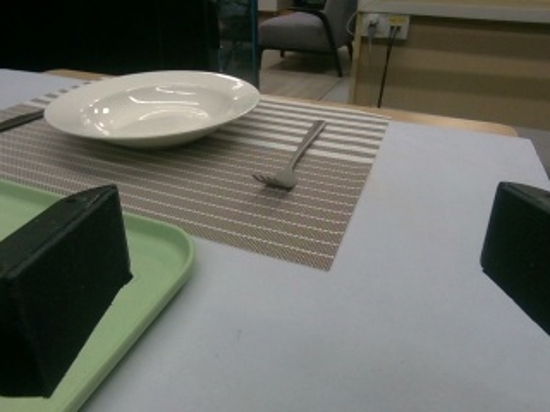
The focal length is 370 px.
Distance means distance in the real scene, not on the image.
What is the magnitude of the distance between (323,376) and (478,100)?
5.056 feet

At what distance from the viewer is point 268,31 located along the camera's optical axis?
2990 millimetres

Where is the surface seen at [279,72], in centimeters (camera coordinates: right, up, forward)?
(4.1, 121.7, 340.7)

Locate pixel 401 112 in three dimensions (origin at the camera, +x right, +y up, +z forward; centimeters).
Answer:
(18.0, 13.3, 52.9)

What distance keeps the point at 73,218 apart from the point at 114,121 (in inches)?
14.81

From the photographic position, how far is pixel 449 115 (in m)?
1.481

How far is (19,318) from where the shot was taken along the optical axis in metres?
0.059

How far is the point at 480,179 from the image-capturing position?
1.049 ft

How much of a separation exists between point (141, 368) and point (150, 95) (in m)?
0.360

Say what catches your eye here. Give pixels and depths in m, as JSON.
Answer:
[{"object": "fork", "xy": [286, 179], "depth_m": 0.311}]

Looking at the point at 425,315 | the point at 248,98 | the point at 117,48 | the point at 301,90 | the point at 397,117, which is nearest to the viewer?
the point at 425,315

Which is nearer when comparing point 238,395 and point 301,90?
point 238,395

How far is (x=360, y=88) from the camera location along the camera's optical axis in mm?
1558

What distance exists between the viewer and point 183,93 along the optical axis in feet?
1.493

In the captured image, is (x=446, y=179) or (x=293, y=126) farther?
(x=293, y=126)

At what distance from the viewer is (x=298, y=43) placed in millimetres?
3142

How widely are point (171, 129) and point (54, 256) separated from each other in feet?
1.150

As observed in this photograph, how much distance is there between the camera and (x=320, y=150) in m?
0.370
